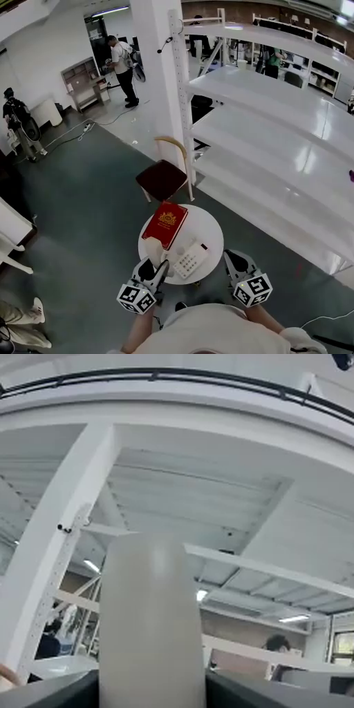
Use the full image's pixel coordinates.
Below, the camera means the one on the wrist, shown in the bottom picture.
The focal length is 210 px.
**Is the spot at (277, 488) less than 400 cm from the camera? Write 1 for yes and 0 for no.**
1

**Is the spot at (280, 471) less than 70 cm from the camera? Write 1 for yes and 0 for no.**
0

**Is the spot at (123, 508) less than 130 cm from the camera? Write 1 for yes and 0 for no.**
0

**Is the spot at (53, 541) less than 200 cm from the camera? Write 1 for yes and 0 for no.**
1

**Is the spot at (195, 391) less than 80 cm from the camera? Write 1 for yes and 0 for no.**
0

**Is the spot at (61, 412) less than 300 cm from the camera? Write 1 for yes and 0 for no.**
1

